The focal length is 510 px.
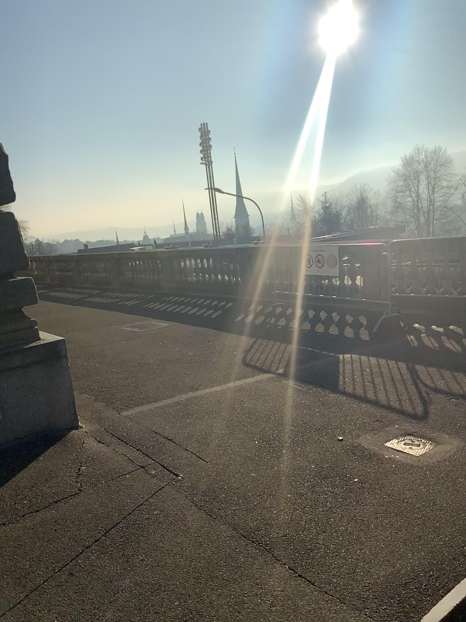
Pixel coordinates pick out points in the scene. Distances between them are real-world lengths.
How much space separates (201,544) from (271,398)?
205 cm

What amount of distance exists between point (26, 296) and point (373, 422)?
2745mm

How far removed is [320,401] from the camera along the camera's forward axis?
4336 millimetres

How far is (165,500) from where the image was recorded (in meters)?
2.87

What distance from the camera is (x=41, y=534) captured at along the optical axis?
2605 mm

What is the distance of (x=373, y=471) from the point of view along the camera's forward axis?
3.01 meters

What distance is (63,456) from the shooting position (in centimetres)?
347

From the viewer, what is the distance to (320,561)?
2.26m

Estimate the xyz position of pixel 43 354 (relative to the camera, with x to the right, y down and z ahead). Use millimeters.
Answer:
(-1431, 384, 3900)

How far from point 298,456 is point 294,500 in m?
0.52

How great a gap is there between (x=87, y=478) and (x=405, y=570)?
1.91m

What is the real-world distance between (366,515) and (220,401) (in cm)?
201

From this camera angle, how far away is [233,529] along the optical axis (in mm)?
2543

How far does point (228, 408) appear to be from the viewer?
4215 millimetres

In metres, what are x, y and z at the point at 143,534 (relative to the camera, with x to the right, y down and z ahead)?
(-0.44, 1.14, 2.55)

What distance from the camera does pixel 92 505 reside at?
286 centimetres

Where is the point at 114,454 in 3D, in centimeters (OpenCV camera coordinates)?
(-80, 102, 348)
